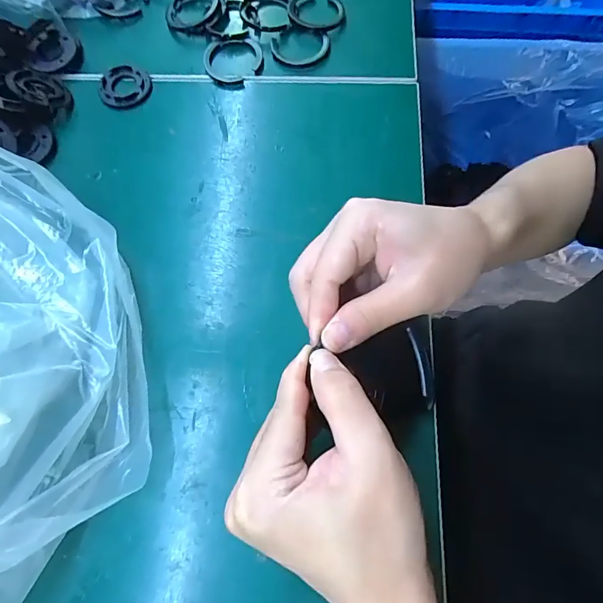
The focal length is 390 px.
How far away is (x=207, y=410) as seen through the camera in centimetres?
25.5

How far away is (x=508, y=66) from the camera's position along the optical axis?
724 mm

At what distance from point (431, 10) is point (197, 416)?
2.745 ft

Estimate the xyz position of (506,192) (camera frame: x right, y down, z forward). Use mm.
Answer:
(136, -72, 262)

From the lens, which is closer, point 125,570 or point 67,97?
point 125,570

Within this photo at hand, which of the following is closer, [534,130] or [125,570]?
[125,570]

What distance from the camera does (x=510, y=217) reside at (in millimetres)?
230

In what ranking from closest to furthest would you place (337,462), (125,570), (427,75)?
1. (337,462)
2. (125,570)
3. (427,75)

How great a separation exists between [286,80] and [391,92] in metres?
0.088

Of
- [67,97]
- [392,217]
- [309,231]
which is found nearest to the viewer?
[392,217]

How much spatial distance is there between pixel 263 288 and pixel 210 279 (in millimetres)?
39

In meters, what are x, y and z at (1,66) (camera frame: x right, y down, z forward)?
(-0.250, -0.196, 0.329)

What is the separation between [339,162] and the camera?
1.038ft

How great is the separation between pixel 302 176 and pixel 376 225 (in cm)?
13.1

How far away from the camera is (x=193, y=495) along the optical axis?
240 mm

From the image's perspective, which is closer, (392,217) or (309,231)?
(392,217)

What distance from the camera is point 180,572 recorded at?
227 millimetres

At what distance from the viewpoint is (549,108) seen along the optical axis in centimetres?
77.9

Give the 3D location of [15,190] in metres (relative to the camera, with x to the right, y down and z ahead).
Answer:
(-0.187, -0.073, 0.258)

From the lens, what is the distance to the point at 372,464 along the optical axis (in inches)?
6.23

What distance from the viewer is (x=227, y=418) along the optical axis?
0.252m

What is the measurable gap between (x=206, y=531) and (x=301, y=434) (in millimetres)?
112

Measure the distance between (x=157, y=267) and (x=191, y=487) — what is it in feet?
0.492
